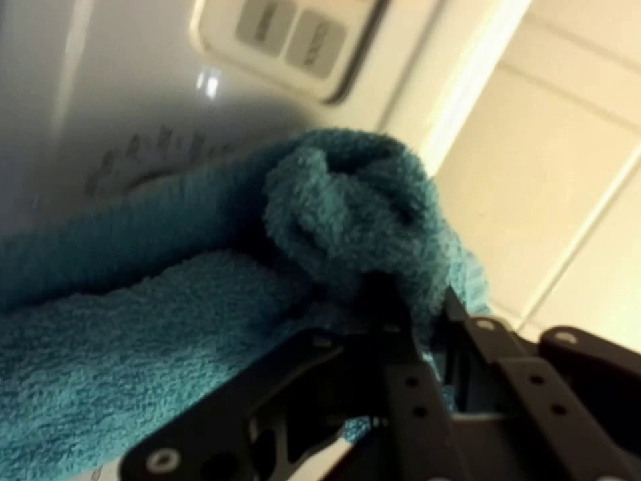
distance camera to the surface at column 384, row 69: 17cm.
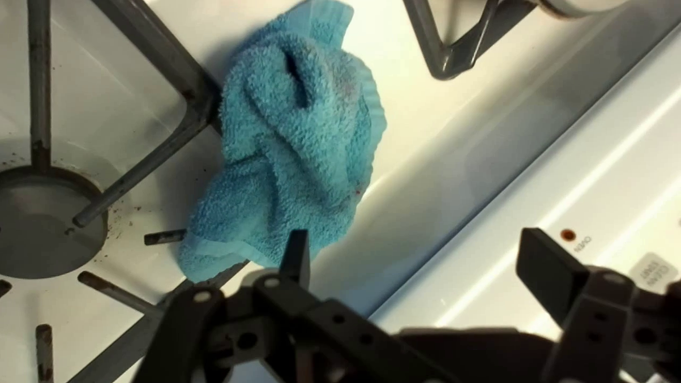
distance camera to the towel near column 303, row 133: 21cm.
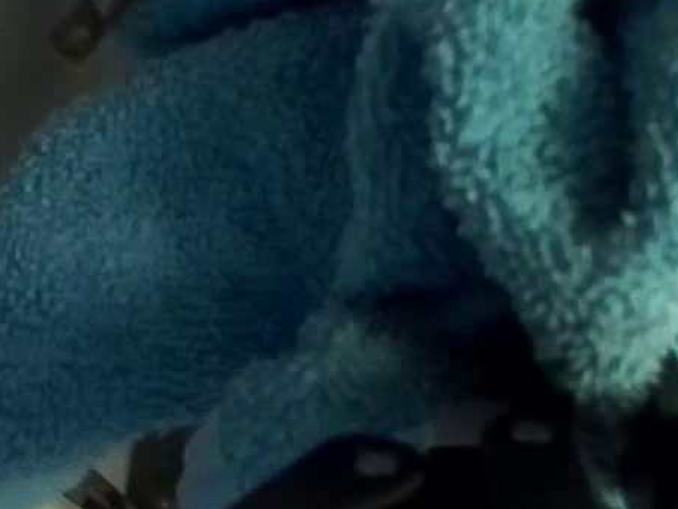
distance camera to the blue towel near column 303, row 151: 16cm.
